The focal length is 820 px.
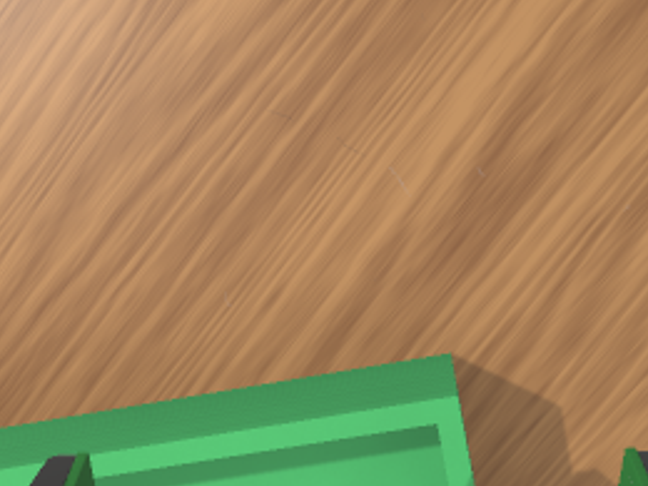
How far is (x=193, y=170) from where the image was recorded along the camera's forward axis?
0.763 ft

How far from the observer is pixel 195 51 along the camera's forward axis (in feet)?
0.746

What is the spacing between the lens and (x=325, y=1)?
22.1 centimetres

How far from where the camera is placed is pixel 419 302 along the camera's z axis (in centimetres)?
23.1

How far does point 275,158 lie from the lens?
0.753 feet

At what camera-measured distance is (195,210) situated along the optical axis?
0.234 m

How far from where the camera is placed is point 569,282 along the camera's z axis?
0.226 meters
